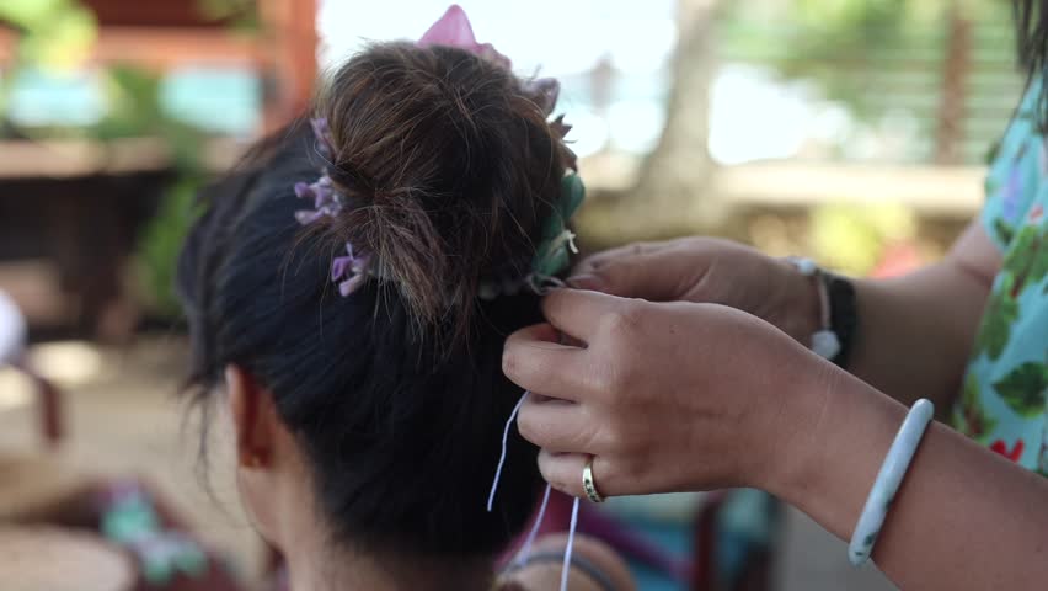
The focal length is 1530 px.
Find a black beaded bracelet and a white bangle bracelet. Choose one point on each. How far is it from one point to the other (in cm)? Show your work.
Black beaded bracelet: pixel (841, 314), depth ≈ 73.6 cm
White bangle bracelet: pixel (888, 482), depth ≈ 55.3 cm
Difference across the image ≈ 6.2 cm
Depth difference = 73.6 - 55.3 = 18.3 cm
Distance = sqrt(difference across the image^2 + depth difference^2) = sqrt(6.2^2 + 18.3^2) = 19.3 cm
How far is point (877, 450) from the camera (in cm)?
55.6
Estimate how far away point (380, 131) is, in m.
0.601
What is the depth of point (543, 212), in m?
0.642
